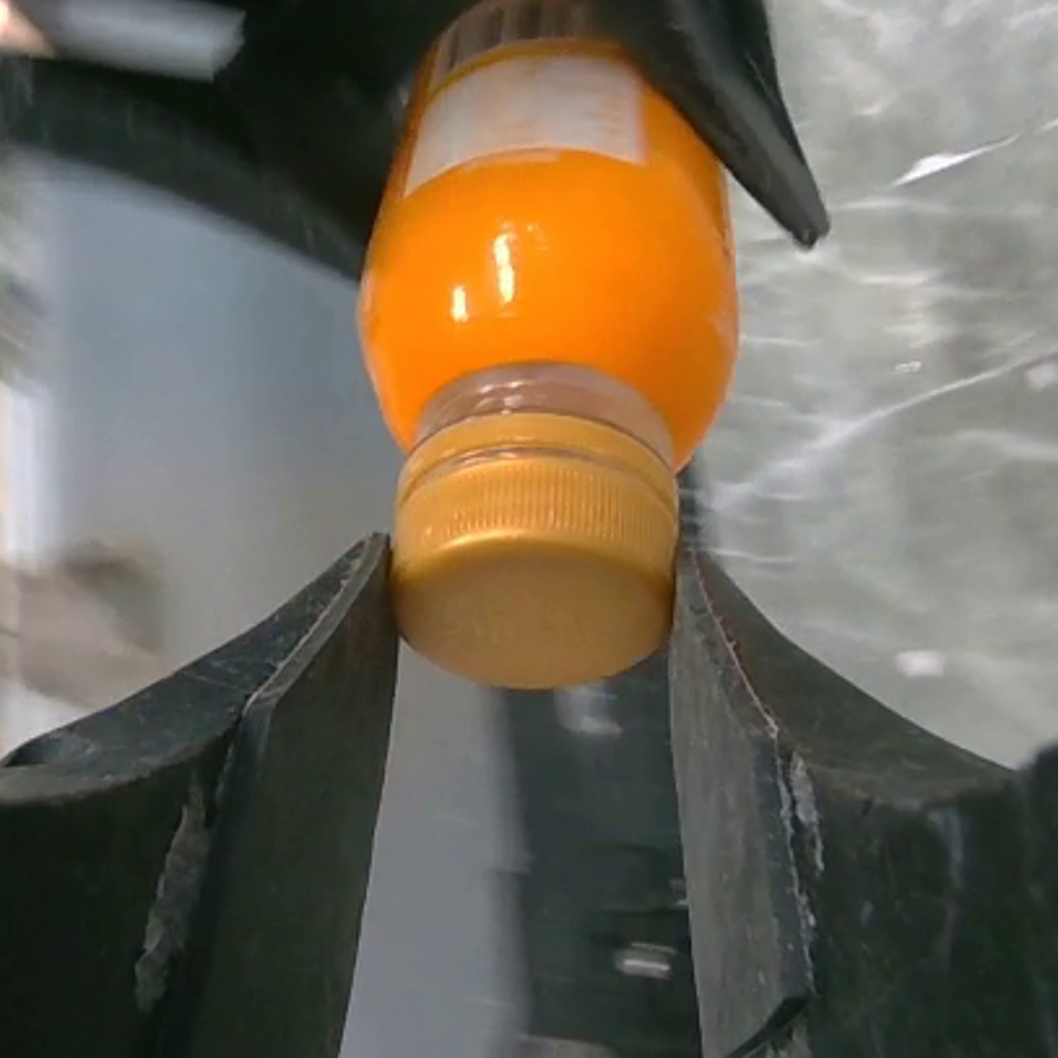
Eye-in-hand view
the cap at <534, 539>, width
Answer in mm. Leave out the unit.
36
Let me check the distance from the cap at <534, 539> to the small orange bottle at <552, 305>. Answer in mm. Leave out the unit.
35
